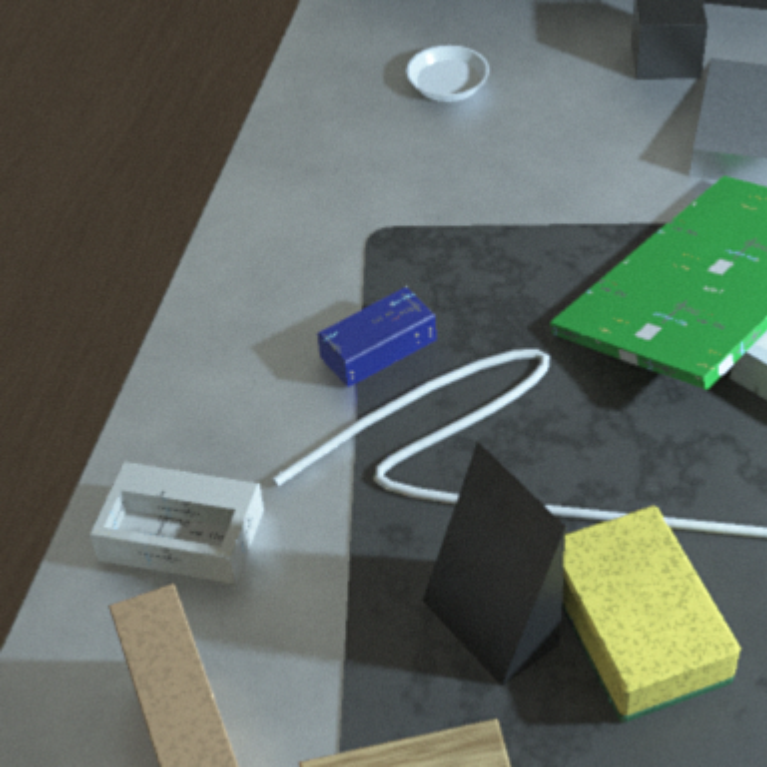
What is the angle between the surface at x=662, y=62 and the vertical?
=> 0°.
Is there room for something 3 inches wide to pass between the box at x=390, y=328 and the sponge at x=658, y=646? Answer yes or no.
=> Yes.
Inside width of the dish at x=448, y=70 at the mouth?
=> 2 inches.
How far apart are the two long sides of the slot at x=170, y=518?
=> 1 inch.
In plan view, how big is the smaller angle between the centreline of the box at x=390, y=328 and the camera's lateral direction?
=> 35°.
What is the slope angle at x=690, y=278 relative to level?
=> 16°.
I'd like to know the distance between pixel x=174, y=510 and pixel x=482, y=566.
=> 7 inches.
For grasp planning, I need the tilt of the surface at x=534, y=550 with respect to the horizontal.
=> 70°.
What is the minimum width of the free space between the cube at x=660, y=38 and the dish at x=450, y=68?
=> 4 inches.
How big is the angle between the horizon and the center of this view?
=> 48°.
